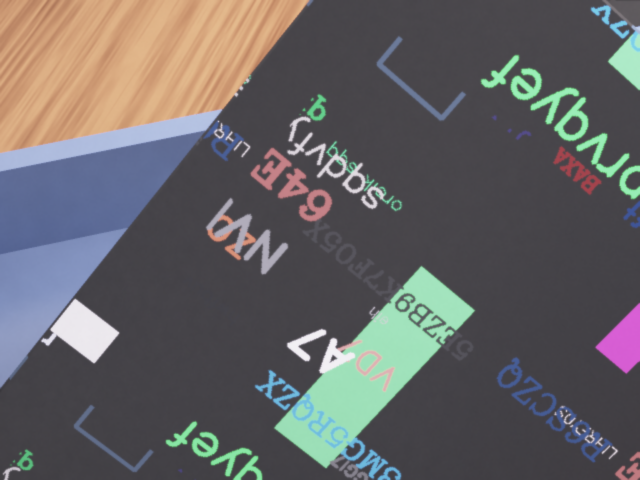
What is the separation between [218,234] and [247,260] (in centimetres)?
1.0

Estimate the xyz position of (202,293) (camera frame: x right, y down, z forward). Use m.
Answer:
(-0.032, 0.014, 0.223)

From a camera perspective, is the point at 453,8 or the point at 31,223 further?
the point at 31,223

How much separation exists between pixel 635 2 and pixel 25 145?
15.90 inches

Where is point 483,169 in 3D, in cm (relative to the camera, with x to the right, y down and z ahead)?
(4.2, -1.8, 21.2)

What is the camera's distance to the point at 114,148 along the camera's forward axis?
16.37 inches

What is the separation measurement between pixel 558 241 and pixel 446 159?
3.7 cm

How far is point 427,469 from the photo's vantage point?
23.3 cm

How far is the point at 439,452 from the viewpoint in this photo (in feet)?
0.759

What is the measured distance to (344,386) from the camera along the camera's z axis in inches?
8.96

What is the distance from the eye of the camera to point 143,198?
1.498ft

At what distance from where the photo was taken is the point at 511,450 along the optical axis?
0.230 m

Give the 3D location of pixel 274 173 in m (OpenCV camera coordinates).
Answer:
(-0.012, -0.017, 0.214)

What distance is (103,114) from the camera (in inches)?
20.66

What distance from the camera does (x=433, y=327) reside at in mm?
222

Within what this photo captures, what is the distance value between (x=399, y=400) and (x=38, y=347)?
10.1 centimetres

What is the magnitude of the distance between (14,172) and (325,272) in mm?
252

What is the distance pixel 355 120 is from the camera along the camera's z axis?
21.0cm

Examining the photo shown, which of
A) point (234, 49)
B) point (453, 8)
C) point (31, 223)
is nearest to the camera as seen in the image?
point (453, 8)

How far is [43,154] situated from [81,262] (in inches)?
2.97

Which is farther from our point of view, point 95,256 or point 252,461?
point 95,256

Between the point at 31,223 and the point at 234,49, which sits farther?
the point at 234,49

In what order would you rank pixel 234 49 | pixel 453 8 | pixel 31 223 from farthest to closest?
pixel 234 49 > pixel 31 223 > pixel 453 8
